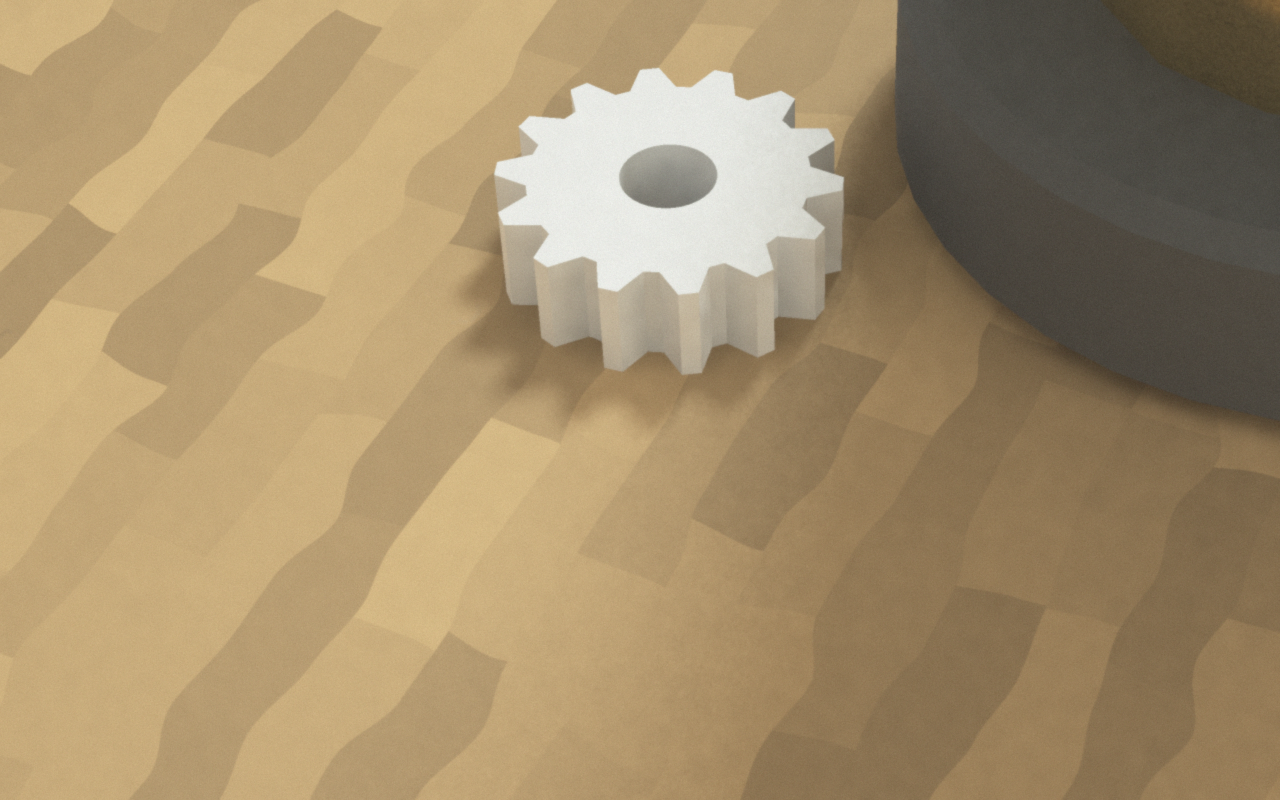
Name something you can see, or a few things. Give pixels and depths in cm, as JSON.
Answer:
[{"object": "gear", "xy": [684, 258], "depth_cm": 38.5}]

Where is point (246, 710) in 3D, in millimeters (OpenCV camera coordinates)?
(-52, 41, 350)

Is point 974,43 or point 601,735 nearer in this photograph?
point 601,735

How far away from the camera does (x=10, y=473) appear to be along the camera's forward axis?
0.383 meters

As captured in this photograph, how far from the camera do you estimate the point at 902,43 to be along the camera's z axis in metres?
0.402

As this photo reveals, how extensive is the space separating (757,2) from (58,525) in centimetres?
15.7

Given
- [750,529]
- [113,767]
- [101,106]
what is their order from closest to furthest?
[113,767] < [750,529] < [101,106]

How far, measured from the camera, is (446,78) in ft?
1.456

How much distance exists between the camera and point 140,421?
1.277ft

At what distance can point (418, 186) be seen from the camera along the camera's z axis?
16.70 inches

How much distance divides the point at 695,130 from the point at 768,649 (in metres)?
0.092

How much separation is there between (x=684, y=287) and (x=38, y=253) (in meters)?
0.108

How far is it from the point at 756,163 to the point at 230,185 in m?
0.088

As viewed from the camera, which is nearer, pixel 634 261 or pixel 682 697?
pixel 682 697

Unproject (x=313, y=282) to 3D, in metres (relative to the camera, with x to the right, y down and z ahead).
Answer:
(-0.051, -0.018, 0.409)

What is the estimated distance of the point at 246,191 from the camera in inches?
16.75

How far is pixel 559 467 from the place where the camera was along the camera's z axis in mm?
379

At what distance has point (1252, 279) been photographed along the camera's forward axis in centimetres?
35.7
